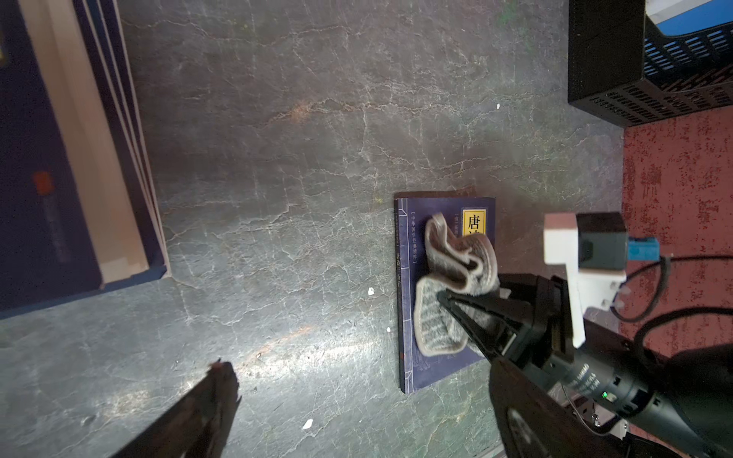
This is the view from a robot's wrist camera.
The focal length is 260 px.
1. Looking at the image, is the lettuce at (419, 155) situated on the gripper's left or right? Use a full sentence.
I can't spot any lettuce.
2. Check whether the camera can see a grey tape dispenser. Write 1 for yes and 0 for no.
0
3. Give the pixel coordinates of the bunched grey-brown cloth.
(436, 329)
